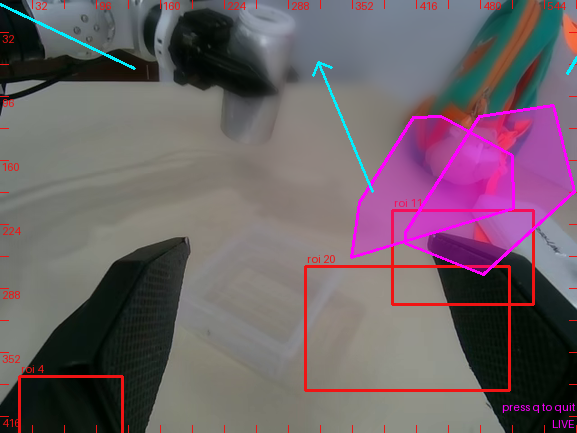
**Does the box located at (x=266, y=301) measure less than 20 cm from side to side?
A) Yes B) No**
A)

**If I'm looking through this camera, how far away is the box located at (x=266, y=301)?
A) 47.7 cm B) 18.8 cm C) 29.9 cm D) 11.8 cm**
C)

